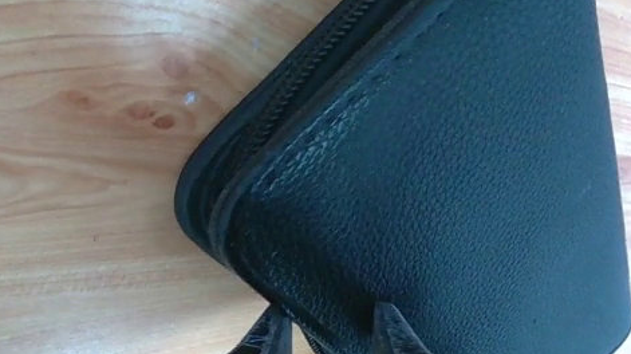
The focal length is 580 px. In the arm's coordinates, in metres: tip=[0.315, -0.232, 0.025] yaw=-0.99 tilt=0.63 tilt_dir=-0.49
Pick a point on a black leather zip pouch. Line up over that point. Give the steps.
Black leather zip pouch: pixel (399, 181)
Spot straight below the gripper: (331, 314)
Error right in the picture ~ 0.018 m
Error up in the picture ~ 0.034 m
Picture right, in the arm's axes = (cos(yaw), sin(yaw)) = (cos(-0.99), sin(-0.99)) = (0.549, -0.836)
Picture up, in the arm's axes = (-sin(yaw), cos(yaw)) = (0.836, 0.549)
Move = error right * picture right + error up * picture up = 0.018 * (0.549, -0.836) + 0.034 * (0.836, 0.549) = (0.038, 0.004) m
Target = tip + move = (0.315, -0.232) + (0.038, 0.004) = (0.353, -0.228) m
Distance to move = sqrt(0.038**2 + 0.004**2) = 0.038 m
Lined up before moving (within 0.02 m)? 0.038 >= 0.02, so no
